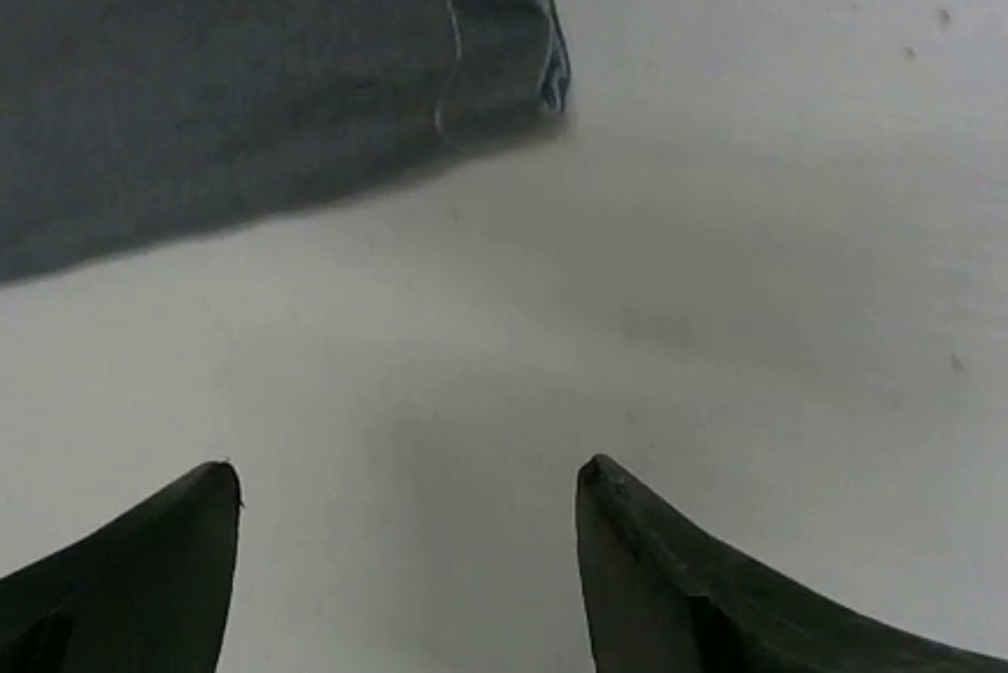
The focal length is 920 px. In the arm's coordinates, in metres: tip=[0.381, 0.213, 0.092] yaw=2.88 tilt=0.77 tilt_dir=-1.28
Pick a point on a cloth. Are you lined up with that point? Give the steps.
Cloth: at (10, 38)
Going straight down, the gripper lands at: (529, 396)
Error right in the image ≈ -0.137 m
Error up in the image ≈ 0.079 m
Image right, in the arm's axes = (cos(yaw), sin(yaw)) = (cos(2.88), sin(2.88)) = (-0.966, 0.259)
Image up, in the arm's axes = (-sin(yaw), cos(yaw)) = (-0.259, -0.966)
Move = error right × image right + error up × image up = -0.137 × (-0.966, 0.259) + 0.079 × (-0.259, -0.966) = (0.112, -0.112) m
New position = tip + move = (0.381, 0.213) + (0.112, -0.112) = (0.493, 0.101) m
Length of the move = √(0.112² + (-0.112)²) = 0.158 m
Lined up (within 0.02 m)? 0.158 ≥ 0.02, so no
